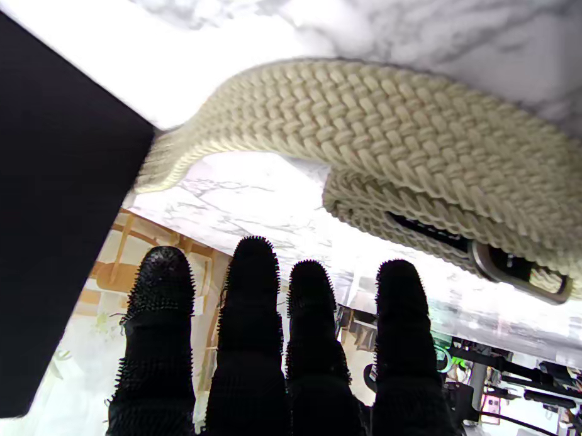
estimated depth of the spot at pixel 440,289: 0.36 m
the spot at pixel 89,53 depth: 0.14 m
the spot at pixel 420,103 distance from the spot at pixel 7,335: 0.18 m
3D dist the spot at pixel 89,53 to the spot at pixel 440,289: 0.36 m
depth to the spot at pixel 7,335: 0.15 m
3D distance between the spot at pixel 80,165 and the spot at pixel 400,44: 0.14 m
